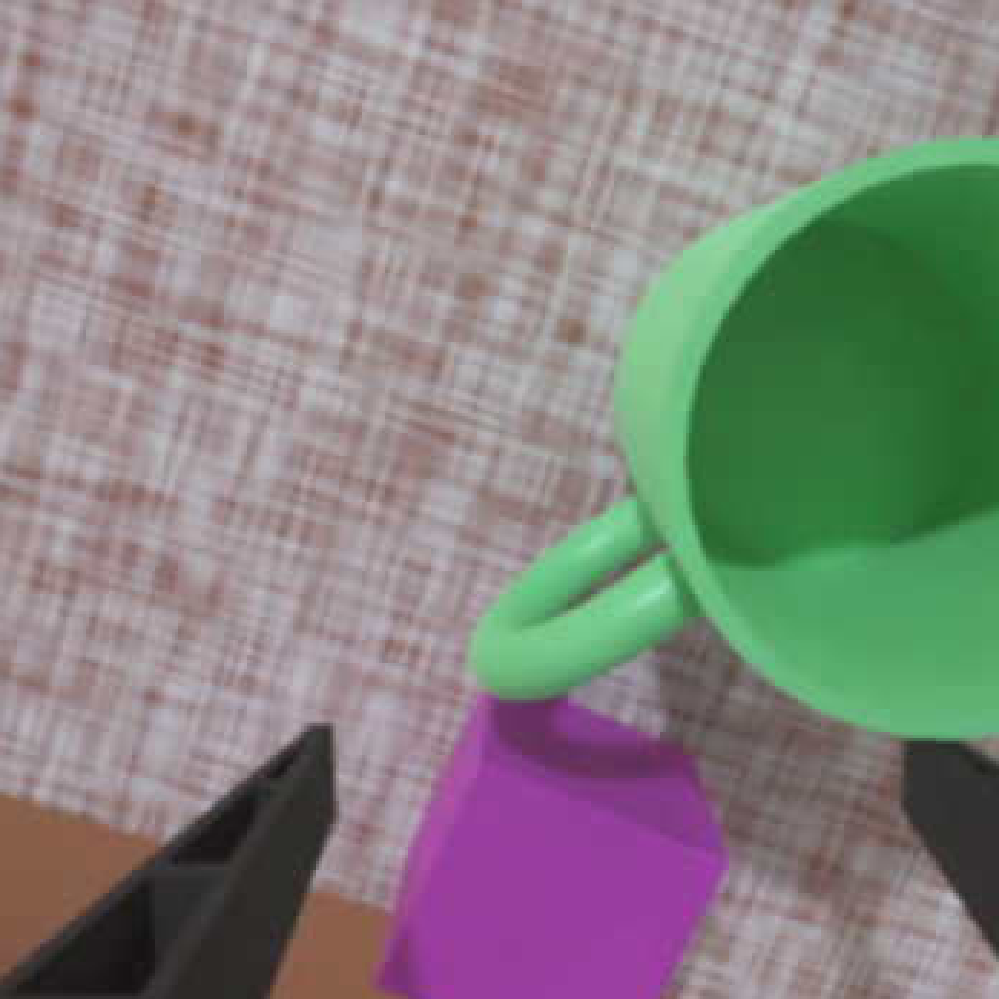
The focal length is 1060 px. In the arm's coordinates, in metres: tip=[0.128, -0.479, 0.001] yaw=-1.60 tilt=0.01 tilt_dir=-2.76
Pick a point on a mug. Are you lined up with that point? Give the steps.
Mug: at (920, 449)
Where the gripper would land: (593, 619)
Error right in the picture ≈ 0.063 m
Error up in the picture ≈ 0.035 m
Picture right, in the arm's axes = (cos(yaw), sin(yaw)) = (cos(-1.60), sin(-1.60)) = (-0.029, -1.000)
Picture up, in the arm's axes = (-sin(yaw), cos(yaw)) = (1.000, -0.029)
Move = error right * picture right + error up * picture up = 0.063 * (-0.029, -1.000) + 0.035 * (1.000, -0.029) = (0.033, -0.064) m
Target = tip + move = (0.128, -0.479) + (0.033, -0.064) = (0.161, -0.543) m
Length of the move = sqrt(0.033^2 + (-0.064)^2) = 0.072 m
Lined up (within 0.02 m)? 0.072 >= 0.02, so no
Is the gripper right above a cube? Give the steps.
Cube: at (552, 876)
Where the gripper would land: (593, 619)
Error right in the picture ≈ -0.009 m
Error up in the picture ≈ -0.030 m
Picture right, in the arm's axes = (cos(yaw), sin(yaw)) = (cos(-1.60), sin(-1.60)) = (-0.029, -1.000)
Picture up, in the arm's axes = (-sin(yaw), cos(yaw)) = (1.000, -0.029)
Move = error right * picture right + error up * picture up = -0.009 * (-0.029, -1.000) + (-0.030) * (1.000, -0.029) = (-0.030, 0.010) m
Target = tip + move = (0.128, -0.479) + (-0.030, 0.010) = (0.098, -0.469) m
Length of the move = sqrt((-0.030)^2 + 0.010^2) = 0.032 m
Lined up (within 0.02 m)? 0.032 >= 0.02, so no
